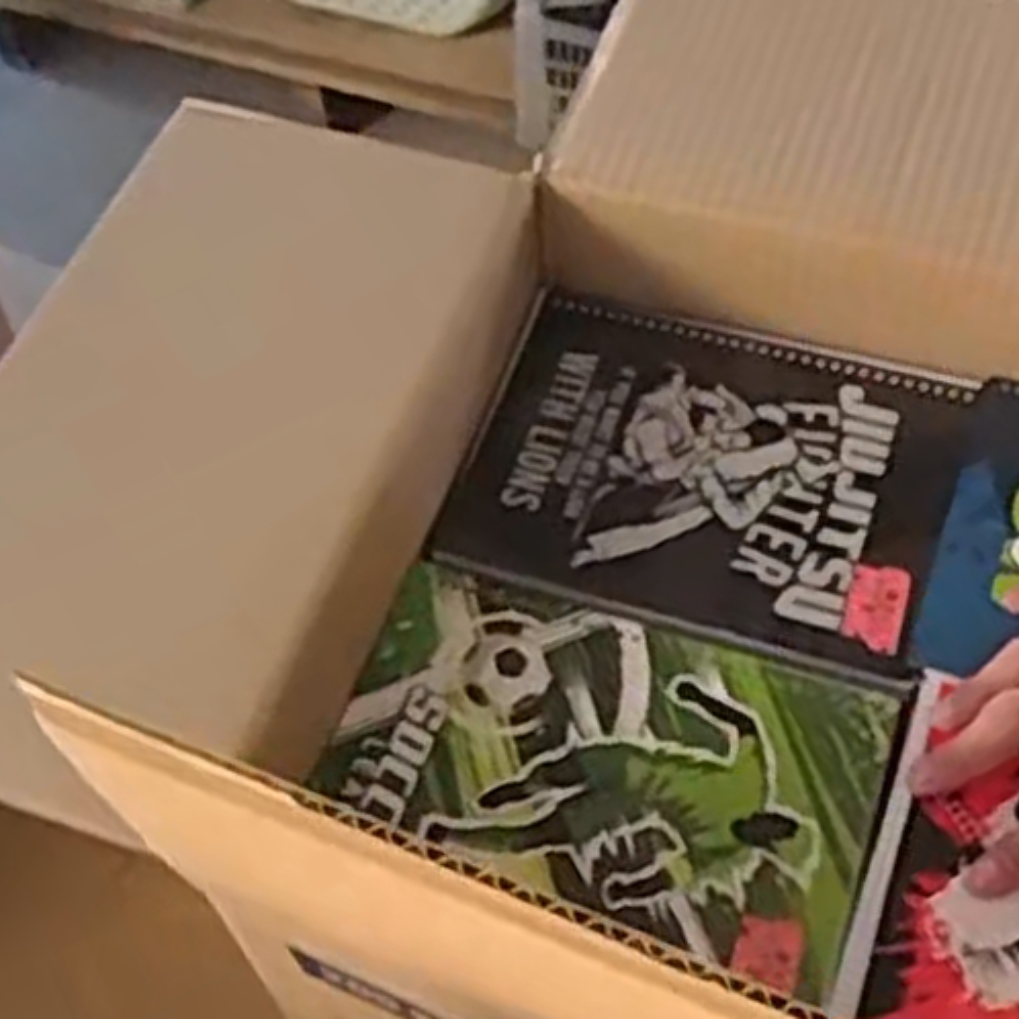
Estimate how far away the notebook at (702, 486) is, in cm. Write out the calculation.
Opposite edges: (480, 433), (938, 542)
Physical span: about 19.7 cm
Span in pixels = sqrt((938 - 480)^2 + (542 - 433)^2) = 471 px
Focal length: about 1500 px
Distance = focal length * physical span / span in pixels = 1500 * 19.7 / 471 = 62.7 cm
